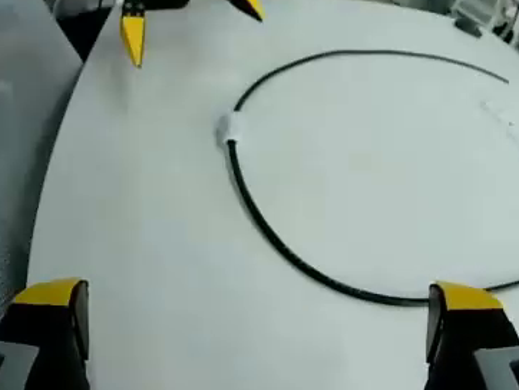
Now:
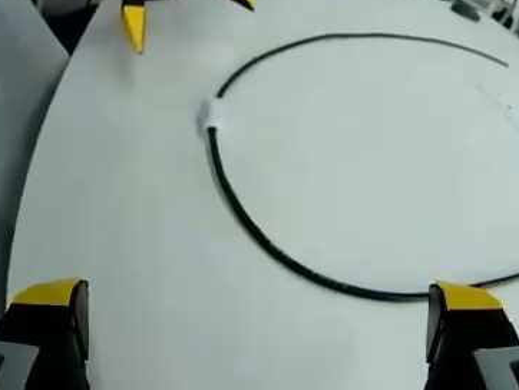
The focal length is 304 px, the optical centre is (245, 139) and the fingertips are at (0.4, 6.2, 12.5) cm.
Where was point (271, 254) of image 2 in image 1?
[292, 262]
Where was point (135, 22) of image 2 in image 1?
[134, 33]
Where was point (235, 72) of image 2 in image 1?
[251, 86]
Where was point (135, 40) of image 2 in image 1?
[134, 53]
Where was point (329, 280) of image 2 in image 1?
[343, 286]
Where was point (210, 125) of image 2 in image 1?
[230, 138]
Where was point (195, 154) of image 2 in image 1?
[215, 165]
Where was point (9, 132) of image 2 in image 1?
[23, 135]
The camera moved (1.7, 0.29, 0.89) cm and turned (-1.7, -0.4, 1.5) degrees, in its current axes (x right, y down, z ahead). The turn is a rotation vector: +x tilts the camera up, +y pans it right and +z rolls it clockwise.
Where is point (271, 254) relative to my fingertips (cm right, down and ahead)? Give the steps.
Match in image 1: (292, 262)
Lens distortion: small
Corrected for the turn = (292, 262) rotated by (1.7, 0.4, -1.5) degrees = (297, 250)
Shift in x = 297 − 271 = 26 px
Pixels from centre = 297 − 245 = 52 px
Depth = (focal length × move right − pixels from centre × move ahead) ÷ shift = (304 × 1.7 − 52 × 0.89) ÷ 26 = (516.8 − 46.28) ÷ 26 = 470.52 ÷ 26 = 18.1 cm
Right of the camera ≈ 1.7 cm
Down from the camera ≈ 7.2 cm
From the fingertips = (right, down, depth) − fingertips = (1.7, 7.2, 18.1) − (0.4, 6.2, 12.5) = (1.3, 1.0, 5.6) cm
Is that point where the fingertips would close? no
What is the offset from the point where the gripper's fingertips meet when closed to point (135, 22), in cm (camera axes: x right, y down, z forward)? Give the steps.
Match in image 1: (134, 33)
Lens distortion: too large to triangulate
Estimated depth ≈ 27.1 cm
Right of the camera ≈ -10.9 cm
Down from the camera ≈ -11.6 cm
From the fingertips = (right, down, depth) − fingertips = (-10.9, -11.6, 27.1) − (0.4, 6.2, 12.5) = (-11.3, -17.8, 14.6) cm
Is that point where the fingertips would close? no
